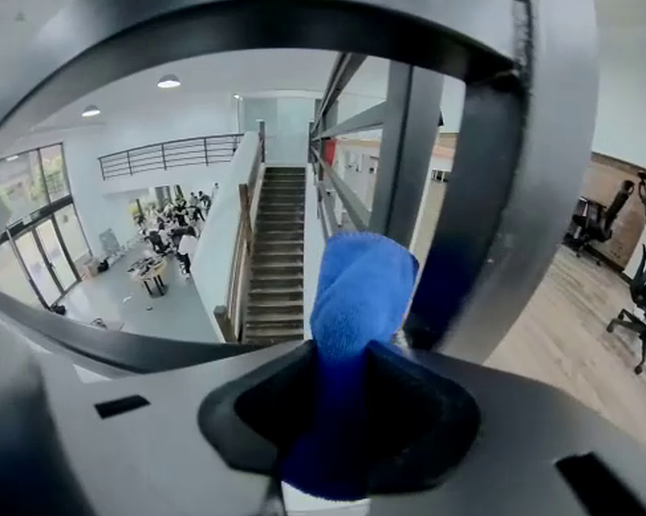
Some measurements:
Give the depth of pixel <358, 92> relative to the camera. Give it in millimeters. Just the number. 4346
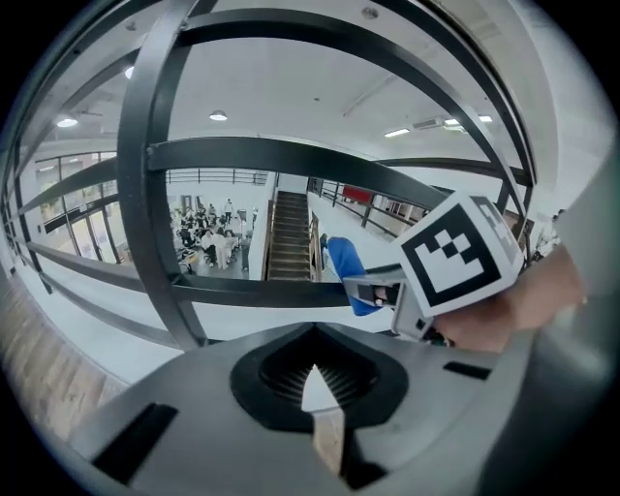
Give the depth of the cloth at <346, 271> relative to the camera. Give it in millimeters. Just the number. 228
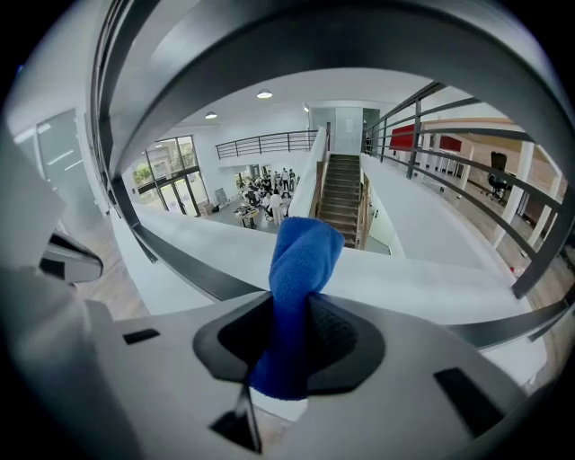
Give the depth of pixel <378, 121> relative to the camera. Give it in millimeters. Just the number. 2213
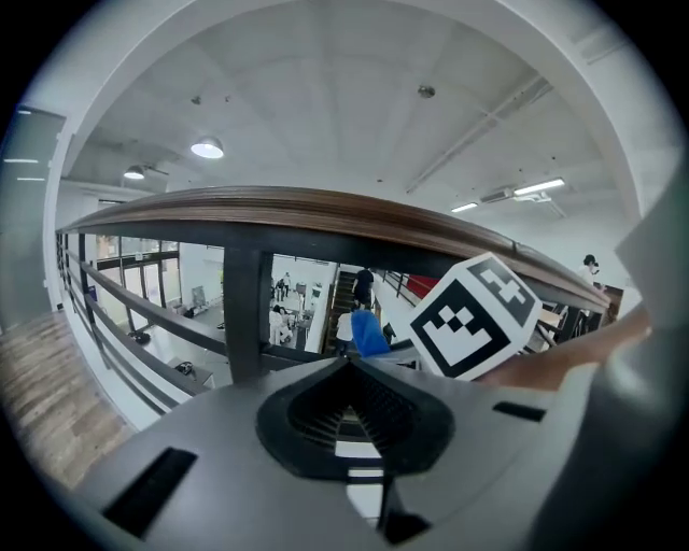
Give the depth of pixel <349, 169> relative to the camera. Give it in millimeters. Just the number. 4866
